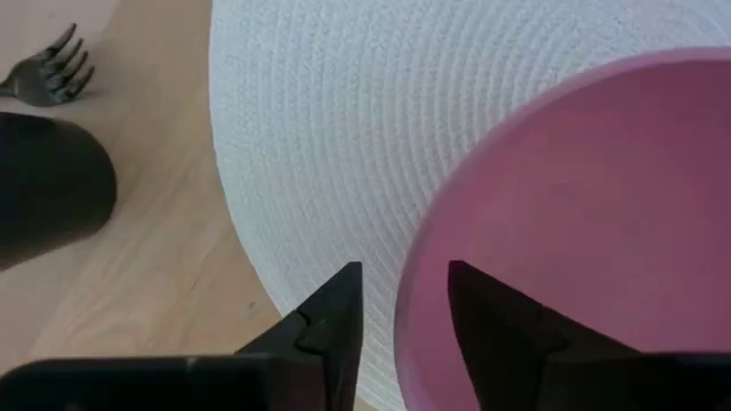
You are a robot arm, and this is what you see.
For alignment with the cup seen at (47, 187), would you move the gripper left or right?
left

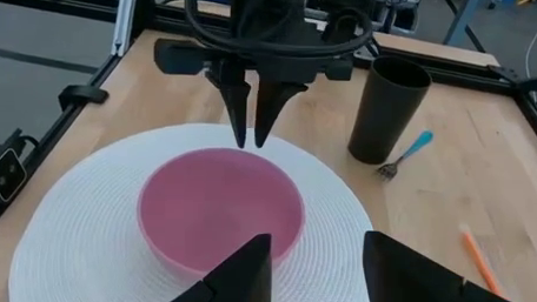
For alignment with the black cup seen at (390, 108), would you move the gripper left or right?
right

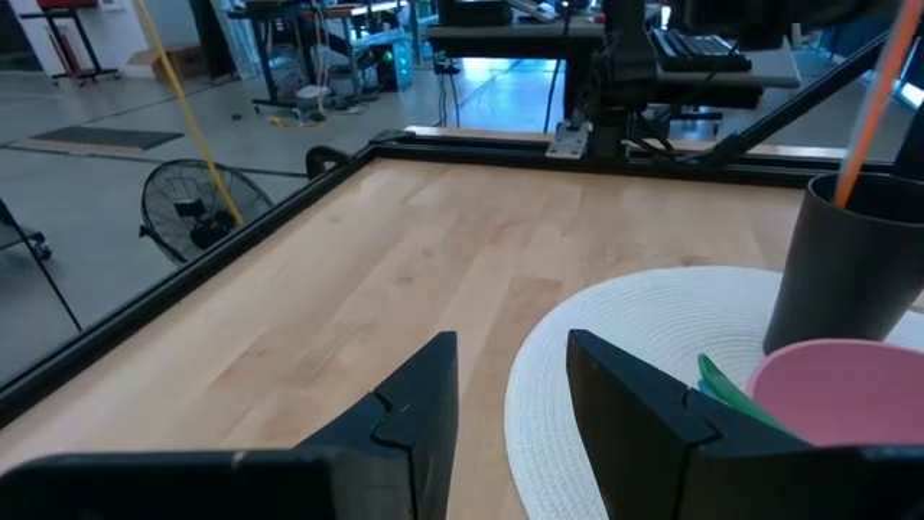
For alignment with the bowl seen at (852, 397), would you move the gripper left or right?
right

